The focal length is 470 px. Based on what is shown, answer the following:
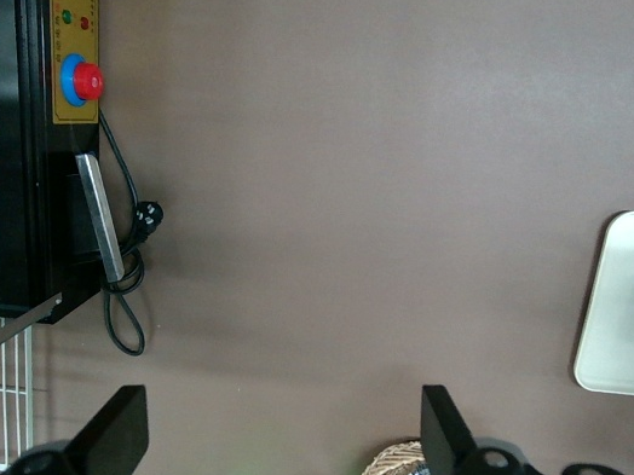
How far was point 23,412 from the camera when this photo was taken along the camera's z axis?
2.301 feet

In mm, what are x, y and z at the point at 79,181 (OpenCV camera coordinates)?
(-259, -61, 518)

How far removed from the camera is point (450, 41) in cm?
54.3

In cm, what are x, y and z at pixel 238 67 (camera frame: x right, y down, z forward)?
(-9.4, -20.7, 56.5)

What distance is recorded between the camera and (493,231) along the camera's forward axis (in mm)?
593

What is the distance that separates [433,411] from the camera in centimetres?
12.1

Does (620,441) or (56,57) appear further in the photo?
(620,441)

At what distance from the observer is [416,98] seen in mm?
561

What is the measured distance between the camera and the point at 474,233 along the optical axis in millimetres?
596

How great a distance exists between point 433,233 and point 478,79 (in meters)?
0.197

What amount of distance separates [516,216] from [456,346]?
19.2cm

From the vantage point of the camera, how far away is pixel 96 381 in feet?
2.267

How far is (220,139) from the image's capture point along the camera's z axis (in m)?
0.588

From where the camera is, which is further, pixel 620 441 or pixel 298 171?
pixel 620 441

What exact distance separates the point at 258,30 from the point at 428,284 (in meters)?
0.384

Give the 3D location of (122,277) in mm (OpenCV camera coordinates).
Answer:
(-234, 48, 576)

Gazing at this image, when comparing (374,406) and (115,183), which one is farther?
(374,406)

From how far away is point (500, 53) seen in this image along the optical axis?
1.777ft

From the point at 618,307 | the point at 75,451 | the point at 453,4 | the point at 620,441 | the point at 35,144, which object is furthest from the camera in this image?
the point at 620,441

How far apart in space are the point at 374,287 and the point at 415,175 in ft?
0.512

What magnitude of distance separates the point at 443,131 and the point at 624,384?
16.93 inches

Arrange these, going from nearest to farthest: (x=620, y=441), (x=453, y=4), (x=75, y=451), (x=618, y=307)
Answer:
(x=75, y=451), (x=453, y=4), (x=618, y=307), (x=620, y=441)

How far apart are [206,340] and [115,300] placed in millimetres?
134
